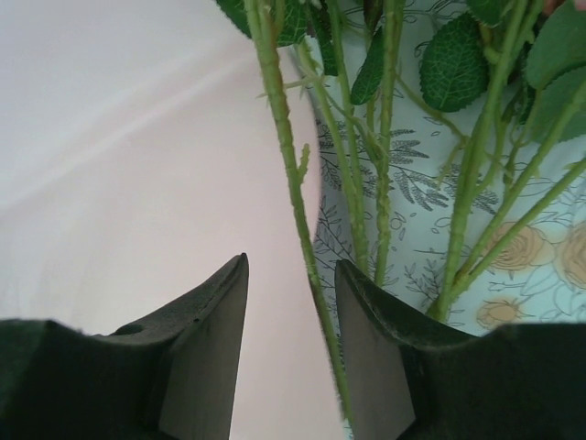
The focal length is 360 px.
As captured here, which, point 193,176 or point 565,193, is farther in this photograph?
point 193,176

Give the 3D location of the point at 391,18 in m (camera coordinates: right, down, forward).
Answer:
(0.041, -0.085, 0.152)

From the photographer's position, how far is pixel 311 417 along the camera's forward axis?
24.0cm

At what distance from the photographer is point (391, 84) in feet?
0.535

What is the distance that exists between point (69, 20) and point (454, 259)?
0.786 ft

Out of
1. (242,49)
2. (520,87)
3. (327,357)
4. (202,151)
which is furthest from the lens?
(327,357)

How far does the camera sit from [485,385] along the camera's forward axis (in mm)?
38

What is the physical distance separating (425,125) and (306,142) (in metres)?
0.058

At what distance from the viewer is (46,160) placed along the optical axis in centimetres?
22.1

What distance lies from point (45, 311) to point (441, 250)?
27.6 cm

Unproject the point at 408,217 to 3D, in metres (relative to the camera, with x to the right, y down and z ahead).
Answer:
(0.058, 0.000, 0.185)

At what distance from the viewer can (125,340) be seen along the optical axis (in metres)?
0.060

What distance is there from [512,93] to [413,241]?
0.081 m

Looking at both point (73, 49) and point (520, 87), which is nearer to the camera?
point (520, 87)

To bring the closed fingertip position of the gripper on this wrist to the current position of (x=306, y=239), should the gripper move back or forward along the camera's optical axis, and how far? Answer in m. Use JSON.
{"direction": "forward", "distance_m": 0.051}

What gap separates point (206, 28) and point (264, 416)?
0.243 metres

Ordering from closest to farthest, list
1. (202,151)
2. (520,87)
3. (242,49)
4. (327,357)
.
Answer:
(520,87) < (242,49) < (202,151) < (327,357)

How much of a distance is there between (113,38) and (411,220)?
183 mm

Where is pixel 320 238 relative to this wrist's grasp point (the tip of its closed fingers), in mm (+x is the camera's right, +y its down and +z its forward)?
(16, -8, 49)

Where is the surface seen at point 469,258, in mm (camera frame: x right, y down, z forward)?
(90, 21, 184)

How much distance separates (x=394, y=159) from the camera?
0.581 feet

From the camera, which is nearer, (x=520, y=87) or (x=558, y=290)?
(x=520, y=87)

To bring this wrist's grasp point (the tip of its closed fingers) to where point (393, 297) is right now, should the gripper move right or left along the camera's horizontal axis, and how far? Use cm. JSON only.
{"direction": "right", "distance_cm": 2.9}

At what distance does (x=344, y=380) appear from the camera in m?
0.223

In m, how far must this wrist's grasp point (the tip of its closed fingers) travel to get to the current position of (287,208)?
0.053

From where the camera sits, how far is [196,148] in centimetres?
19.7

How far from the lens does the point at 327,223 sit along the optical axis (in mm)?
195
